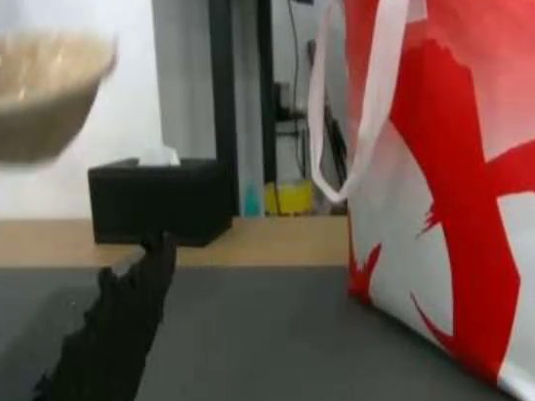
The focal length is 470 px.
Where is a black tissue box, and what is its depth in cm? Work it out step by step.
Pixel: (185, 199)
Edges: (90, 201), (231, 203)
Span in pixels = √((231 - 90)² + (203 - 201)²) = 141 px
True span ≈ 22.6 cm
Distance = focal length · true span / span in pixels = 470 · 22.6 / 141 = 75.3 cm
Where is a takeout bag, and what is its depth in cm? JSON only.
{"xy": [533, 36], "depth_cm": 32.1}
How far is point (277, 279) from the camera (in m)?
0.63
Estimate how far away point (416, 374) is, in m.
0.43
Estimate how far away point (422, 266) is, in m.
0.40
